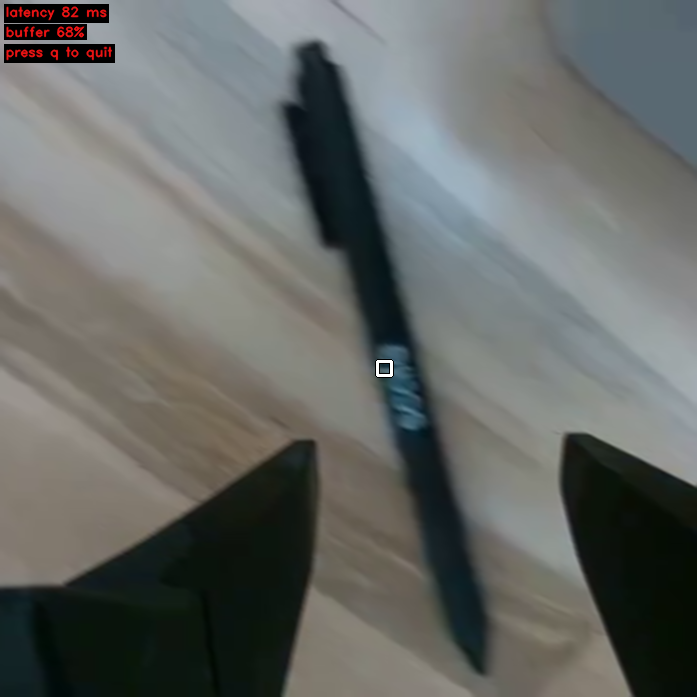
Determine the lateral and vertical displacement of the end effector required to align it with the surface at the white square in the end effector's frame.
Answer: Correction is 0.9 centimeters to the left and 0.7 centimeters up.
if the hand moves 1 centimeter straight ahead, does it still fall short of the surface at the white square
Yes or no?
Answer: Yes.
